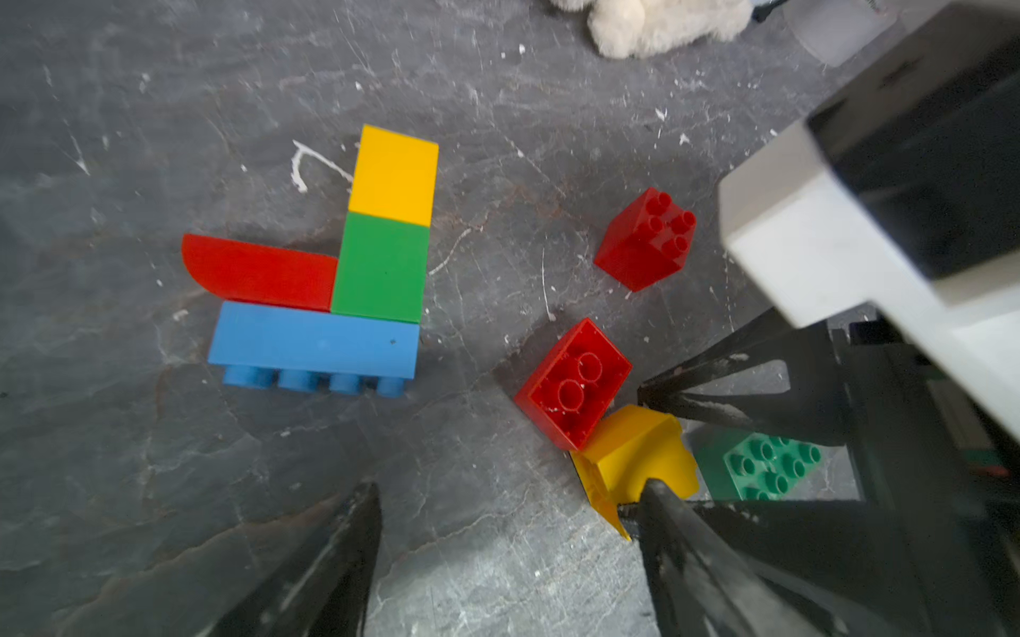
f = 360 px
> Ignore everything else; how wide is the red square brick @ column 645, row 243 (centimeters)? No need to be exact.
Just about 4 centimeters.
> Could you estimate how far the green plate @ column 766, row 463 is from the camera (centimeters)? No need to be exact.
The green plate @ column 766, row 463 sits about 19 centimeters away.
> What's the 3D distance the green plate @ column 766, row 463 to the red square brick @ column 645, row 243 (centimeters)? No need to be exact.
~13 centimeters
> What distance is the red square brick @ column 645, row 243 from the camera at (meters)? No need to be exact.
Roughly 0.18 meters.
